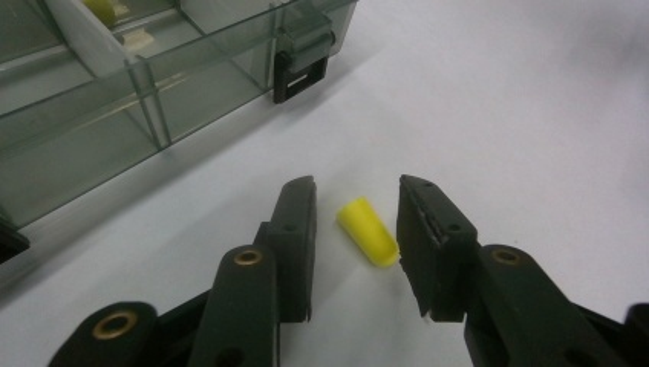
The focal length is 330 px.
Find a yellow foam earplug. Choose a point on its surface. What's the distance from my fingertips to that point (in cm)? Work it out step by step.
Where the fingertips would meet: pixel (353, 205), depth ≈ 11.4 cm
Yellow foam earplug: pixel (358, 219), depth ≈ 11.3 cm
Ahead = object depth - fingertip depth = 11.3 - 11.4 = -0.1 cm
Right of the fingertips ≈ 0.2 cm
Down from the fingertips ≈ 0.5 cm
Total distance = √(ahead² + right² + down²) = √((-0.1)² + 0.2² + 0.5²) = 0.5 cm
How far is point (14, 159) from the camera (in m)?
0.077
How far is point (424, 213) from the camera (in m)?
0.079
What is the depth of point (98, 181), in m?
0.106
